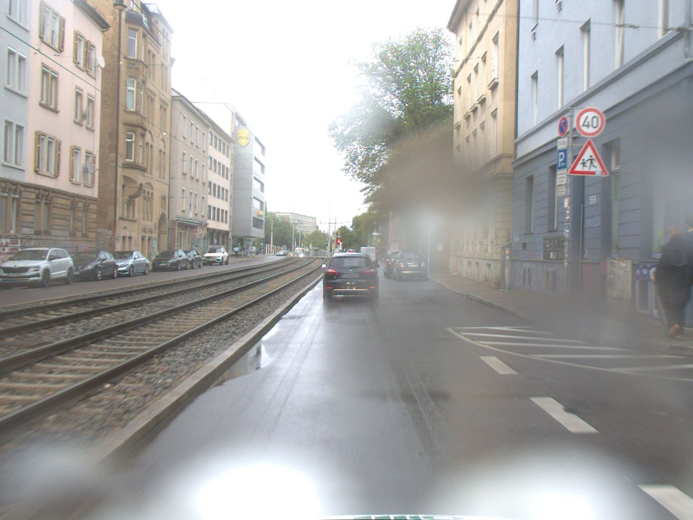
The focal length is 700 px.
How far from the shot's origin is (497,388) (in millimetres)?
8111

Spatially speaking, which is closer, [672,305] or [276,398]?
[276,398]

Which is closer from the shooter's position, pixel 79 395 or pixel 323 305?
pixel 79 395

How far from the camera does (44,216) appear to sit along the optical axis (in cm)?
3787

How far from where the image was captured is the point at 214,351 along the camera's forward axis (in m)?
10.7

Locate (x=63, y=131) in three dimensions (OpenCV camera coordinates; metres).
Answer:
(-15.77, -6.84, 39.53)

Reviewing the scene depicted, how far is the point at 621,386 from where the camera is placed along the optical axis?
322 inches

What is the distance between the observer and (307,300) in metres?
22.1

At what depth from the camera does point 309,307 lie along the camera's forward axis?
1931 centimetres

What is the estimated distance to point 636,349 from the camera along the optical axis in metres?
11.0

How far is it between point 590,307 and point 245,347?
9658 millimetres

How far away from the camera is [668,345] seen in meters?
10.5

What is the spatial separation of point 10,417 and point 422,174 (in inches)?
1576

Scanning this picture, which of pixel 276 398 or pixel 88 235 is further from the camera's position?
pixel 88 235

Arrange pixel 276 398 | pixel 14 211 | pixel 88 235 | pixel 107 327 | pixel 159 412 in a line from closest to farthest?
pixel 159 412 < pixel 276 398 < pixel 107 327 < pixel 14 211 < pixel 88 235

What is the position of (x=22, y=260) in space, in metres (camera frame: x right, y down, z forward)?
(-13.29, 0.03, 29.24)

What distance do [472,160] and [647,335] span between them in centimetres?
2657

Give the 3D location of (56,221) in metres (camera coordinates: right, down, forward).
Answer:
(-16.02, -2.02, 39.22)

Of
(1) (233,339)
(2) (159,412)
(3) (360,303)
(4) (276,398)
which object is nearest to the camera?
(2) (159,412)

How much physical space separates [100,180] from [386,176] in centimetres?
1997

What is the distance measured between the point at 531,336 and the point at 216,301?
37.3 ft

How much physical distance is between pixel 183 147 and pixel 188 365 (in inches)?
2395

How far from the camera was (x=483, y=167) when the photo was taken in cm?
3383
